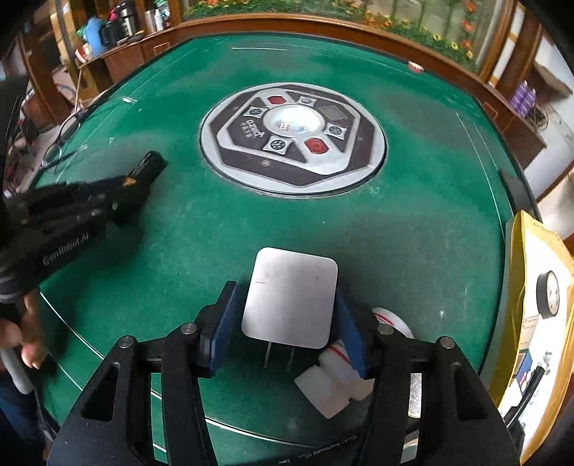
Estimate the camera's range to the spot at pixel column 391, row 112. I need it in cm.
Maybe 22.8 centimetres.
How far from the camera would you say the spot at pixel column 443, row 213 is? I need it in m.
The spot at pixel column 443, row 213 sits about 0.163 metres away.
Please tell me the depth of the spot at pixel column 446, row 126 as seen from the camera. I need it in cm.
Around 23.2 centimetres.
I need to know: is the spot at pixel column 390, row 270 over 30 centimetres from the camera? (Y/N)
N.
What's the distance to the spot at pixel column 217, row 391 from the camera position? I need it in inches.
It's roughly 4.1 inches from the lens.
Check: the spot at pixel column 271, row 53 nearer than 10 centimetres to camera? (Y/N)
N.
